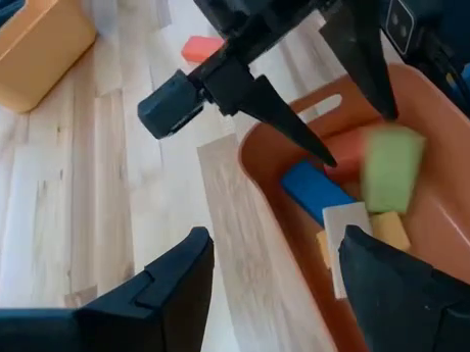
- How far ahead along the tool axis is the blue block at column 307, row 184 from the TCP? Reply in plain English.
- Projected onto the approach axis, the distance from the fingertips to the blue block at column 307, row 184 comes to 6.4 in.
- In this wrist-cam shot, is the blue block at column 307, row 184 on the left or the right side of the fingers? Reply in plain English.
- Compared with the jaws, the blue block at column 307, row 184 is off to the right.
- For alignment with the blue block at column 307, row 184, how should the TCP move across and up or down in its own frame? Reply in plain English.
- Aligning the claw with the blue block at column 307, row 184 in the gripper's own frame takes 1.6 in to the right and 1.4 in down.
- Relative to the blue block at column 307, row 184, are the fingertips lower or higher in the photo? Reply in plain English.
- In the photo, the fingertips appear lower than the blue block at column 307, row 184.
